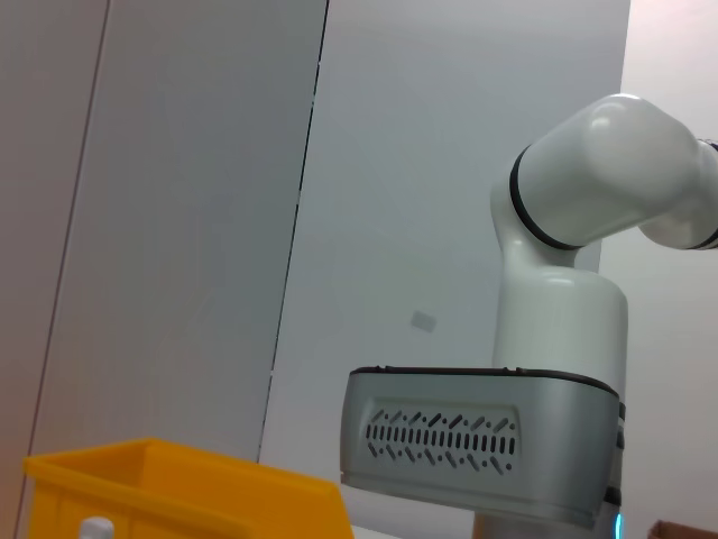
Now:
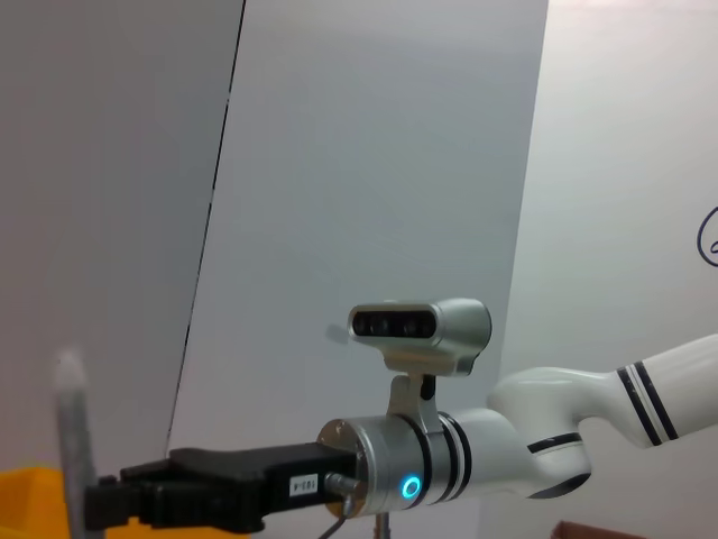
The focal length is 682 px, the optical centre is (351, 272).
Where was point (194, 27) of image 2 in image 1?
[280, 36]
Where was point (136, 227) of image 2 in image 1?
[231, 226]
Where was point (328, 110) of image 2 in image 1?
[408, 108]
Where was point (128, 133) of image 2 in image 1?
[222, 138]
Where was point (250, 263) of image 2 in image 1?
[336, 258]
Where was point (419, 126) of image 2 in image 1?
[498, 119]
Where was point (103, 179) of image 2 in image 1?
[202, 181]
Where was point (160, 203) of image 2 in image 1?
[252, 203]
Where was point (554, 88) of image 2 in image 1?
[642, 75]
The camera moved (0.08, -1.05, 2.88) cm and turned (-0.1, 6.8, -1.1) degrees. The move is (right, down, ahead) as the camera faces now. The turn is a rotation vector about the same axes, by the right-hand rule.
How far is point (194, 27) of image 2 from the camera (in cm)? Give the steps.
Match in image 1: (280, 36)
Lens distortion: small
Corrected for the turn = (280, 36) rotated by (0.1, -6.8, 1.1) degrees = (201, 28)
Disparity in x = 201 − 194 = 7 px, too small to triangulate
Depth by eye ≈ 84.8 cm
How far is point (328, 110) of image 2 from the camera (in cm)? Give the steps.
Match in image 1: (408, 108)
Lens distortion: small
Corrected for the turn = (408, 108) rotated by (0.1, -6.8, 1.1) degrees = (330, 108)
Disparity in x = 330 − 328 = 2 px, too small to triangulate
Depth by eye ≈ 92.1 cm
